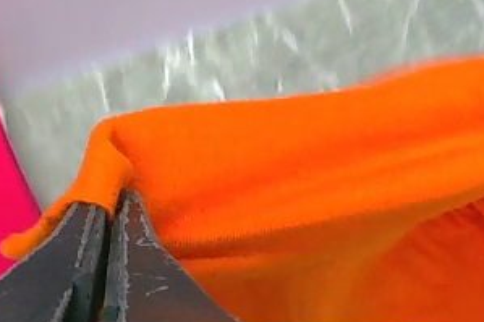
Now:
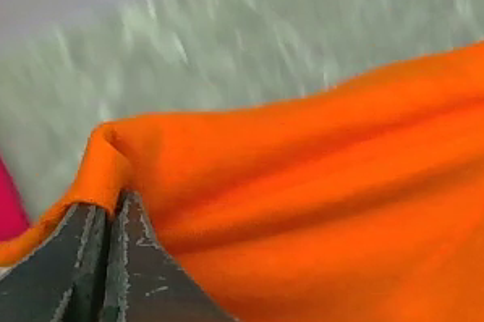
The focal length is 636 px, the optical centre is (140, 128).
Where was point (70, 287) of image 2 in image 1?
on the gripper
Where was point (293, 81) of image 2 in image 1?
hidden
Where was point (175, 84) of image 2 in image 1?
hidden
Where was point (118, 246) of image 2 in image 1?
on the gripper
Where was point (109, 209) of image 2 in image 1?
on the gripper
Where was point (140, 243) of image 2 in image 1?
on the gripper
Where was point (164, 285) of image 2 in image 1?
on the gripper
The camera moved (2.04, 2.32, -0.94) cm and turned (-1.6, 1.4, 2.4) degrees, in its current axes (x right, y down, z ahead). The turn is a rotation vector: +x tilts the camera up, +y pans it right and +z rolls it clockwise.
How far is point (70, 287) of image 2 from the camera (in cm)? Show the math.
Match in image 1: it moves with the camera, so can't triangulate
Depth ≈ 8.7 cm
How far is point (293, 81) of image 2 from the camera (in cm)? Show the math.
Match in image 1: hidden, so can't triangulate
Depth ≈ 61.1 cm
